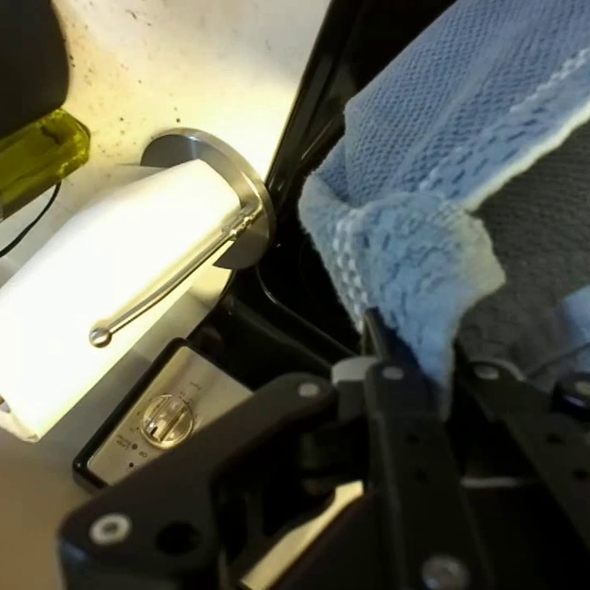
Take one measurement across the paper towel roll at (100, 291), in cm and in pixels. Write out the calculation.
True span ≈ 11.8 cm
Opposite edges: (49, 240), (142, 334)
Span in pixels = √((142 - 49)² + (334 - 240)²) = 132 px
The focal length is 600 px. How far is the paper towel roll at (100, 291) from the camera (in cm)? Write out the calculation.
Depth = focal length × true span / span in pixels = 600 × 11.8 / 132 = 53.6 cm
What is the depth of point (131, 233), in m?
0.537
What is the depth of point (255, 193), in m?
0.593
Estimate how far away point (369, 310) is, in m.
0.156
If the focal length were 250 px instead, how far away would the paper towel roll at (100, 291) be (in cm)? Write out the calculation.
Depth = focal length × true span / span in pixels = 250 × 11.8 / 132 = 22.3 cm
